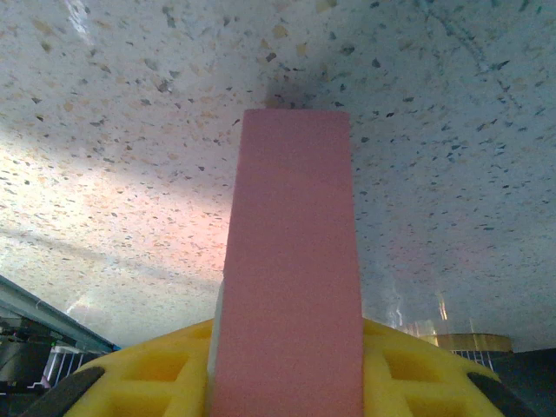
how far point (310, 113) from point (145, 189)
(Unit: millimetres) 89 mm.
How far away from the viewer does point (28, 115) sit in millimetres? 108 mm.
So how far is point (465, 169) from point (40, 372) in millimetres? 590 mm.
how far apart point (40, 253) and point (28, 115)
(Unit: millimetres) 144 mm.
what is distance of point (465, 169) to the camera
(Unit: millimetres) 128 mm.
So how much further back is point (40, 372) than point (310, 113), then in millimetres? 387 mm.
